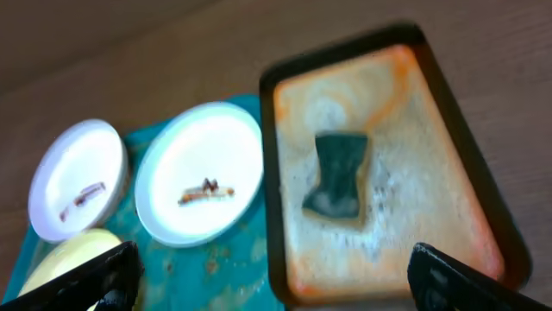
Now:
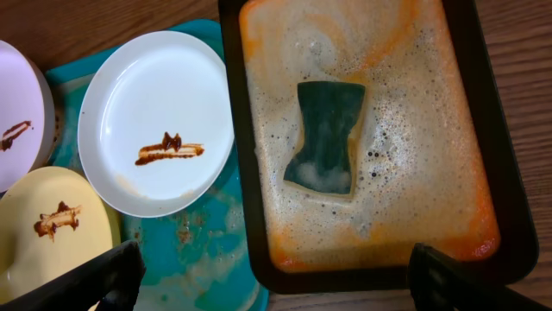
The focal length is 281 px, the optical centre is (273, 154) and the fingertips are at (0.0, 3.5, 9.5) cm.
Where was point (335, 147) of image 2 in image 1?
[345, 180]
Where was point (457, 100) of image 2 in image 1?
[445, 146]
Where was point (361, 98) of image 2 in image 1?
[365, 143]
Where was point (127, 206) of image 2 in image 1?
[165, 237]
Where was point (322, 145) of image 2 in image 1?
[334, 179]
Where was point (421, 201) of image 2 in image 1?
[425, 228]
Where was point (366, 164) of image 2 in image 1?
[373, 197]
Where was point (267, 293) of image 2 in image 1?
[284, 309]
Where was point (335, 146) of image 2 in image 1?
[345, 180]
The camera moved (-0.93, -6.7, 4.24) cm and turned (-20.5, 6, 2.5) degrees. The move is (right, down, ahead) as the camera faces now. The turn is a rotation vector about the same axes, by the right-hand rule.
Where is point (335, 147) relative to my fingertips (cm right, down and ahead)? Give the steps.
Match in image 1: (345, 180)
Lens distortion: small
With the camera's turn undone = (345, 180) rotated by (20.5, -6, -2.5) degrees = (315, 75)
Disparity in y = 75 - 147 = -72 px
Pixels from centre = 75 - 154 = -79 px
Depth = (focal length · move down - pixels from centre · move ahead) / disparity = (281 · (-6.7) - (-79) · 4.24) / (-72) = (-1882.7 - (-334.96)) / (-72) = -1547.74 / (-72) = 21.5 cm
Right of the camera = (x - centre x) · depth / focal length = (335 - 273) · 21.5 / 281 = 4.7 cm
Down from the camera = (y - centre y) · depth / focal length = (147 - 154) · 21.5 / 281 = -0.5 cm
From the fingertips = (right, down, depth) - fingertips = (4.7, -0.5, 21.5) - (0.0, 3.5, 9.5) = (4.7, -4.0, 12.0) cm
If I closed now, would that point be between the fingertips? no
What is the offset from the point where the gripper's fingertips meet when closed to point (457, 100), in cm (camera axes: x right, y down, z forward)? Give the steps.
Match in image 1: (445, 146)
Lens distortion: small
With the camera's turn undone = (445, 146) rotated by (20.5, -6, -2.5) degrees = (416, 36)
Disparity in y = 36 - 100 = -64 px
Pixels from centre = 36 - 154 = -118 px
Depth = (focal length · move down - pixels from centre · move ahead) / disparity = (281 · (-6.7) - (-118) · 4.24) / (-64) = (-1882.7 - (-500.32)) / (-64) = -1382.38 / (-64) = 21.6 cm
Right of the camera ≈ 14.3 cm
Down from the camera ≈ -4.2 cm
From the fingertips = (right, down, depth) - fingertips = (14.3, -4.2, 21.6) - (0.0, 3.5, 9.5) = (14.3, -7.7, 12.1) cm
If I closed now, would that point be between the fingertips? no
